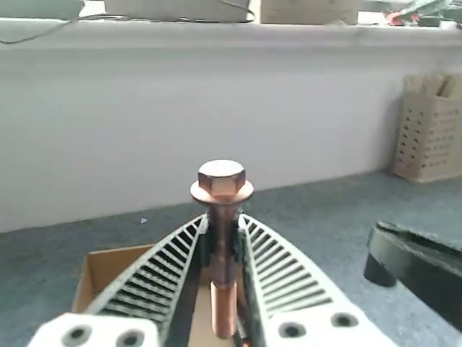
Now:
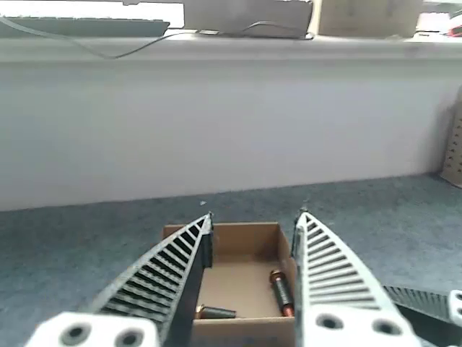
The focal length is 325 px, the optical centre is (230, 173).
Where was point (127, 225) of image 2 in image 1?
[44, 257]
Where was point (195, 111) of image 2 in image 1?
[125, 111]
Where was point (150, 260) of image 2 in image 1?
on the gripper
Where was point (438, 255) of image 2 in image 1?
hidden
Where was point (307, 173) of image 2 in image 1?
[260, 177]
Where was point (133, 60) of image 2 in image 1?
[40, 49]
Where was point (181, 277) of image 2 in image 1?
on the gripper
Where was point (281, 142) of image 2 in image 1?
[229, 143]
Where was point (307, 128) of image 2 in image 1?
[256, 127]
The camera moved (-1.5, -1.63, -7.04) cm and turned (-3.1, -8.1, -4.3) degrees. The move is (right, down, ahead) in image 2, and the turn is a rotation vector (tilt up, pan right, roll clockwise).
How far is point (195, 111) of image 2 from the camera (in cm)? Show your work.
Match in image 1: (125, 111)
Lens distortion: small
Corrected for the turn = (125, 111) rotated by (3.1, 8.1, 4.3) degrees = (178, 89)
Shift in y = 89 - 111 = -22 px
Pixels from centre = 89 - 173 = -84 px
Depth = (focal length * move down - pixels from centre * move ahead) / shift = (325 * (-1.63) - (-84) * (-7.04)) / (-22) = (-529.75 - 591.36) / (-22) = -1121.11 / (-22) = 51.0 cm
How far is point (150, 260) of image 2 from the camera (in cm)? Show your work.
Match in image 1: it moves with the camera, so can't triangulate
Depth ~ 10.2 cm
